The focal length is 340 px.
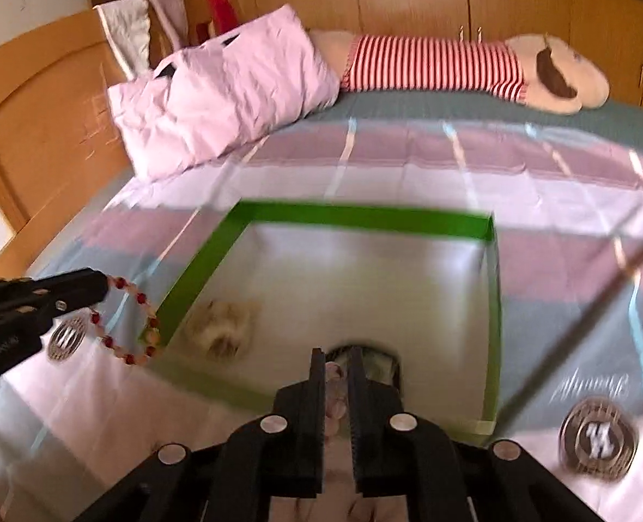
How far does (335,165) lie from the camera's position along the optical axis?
56.5cm

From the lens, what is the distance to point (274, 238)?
40.4 cm

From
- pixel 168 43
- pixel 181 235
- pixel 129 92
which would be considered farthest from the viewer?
pixel 168 43

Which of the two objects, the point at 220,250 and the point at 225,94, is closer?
the point at 220,250

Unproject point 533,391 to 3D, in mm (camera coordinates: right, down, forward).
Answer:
(176, 108, 223)

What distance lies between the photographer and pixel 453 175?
0.490 m

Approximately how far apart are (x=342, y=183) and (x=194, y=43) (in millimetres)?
827

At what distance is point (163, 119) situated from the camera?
0.657 meters

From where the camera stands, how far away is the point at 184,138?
646mm

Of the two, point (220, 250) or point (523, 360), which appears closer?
point (523, 360)

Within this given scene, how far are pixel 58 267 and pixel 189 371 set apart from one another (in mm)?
479

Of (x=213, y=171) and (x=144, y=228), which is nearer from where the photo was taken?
(x=144, y=228)

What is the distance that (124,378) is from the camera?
1.006ft

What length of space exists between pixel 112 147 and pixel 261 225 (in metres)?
0.564

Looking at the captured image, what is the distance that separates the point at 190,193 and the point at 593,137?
82.8 centimetres

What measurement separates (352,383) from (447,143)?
58.6 cm

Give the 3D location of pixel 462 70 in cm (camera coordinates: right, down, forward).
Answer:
(39.6, -55.3, 79.0)

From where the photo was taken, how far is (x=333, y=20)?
3.259ft

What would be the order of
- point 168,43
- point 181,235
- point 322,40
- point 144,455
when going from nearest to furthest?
point 144,455, point 181,235, point 168,43, point 322,40

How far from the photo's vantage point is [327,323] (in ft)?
1.056

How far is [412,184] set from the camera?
19.08 inches

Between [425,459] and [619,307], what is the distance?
1.101 ft

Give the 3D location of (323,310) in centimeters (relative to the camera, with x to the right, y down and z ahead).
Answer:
(0.2, 4.9, 33.5)
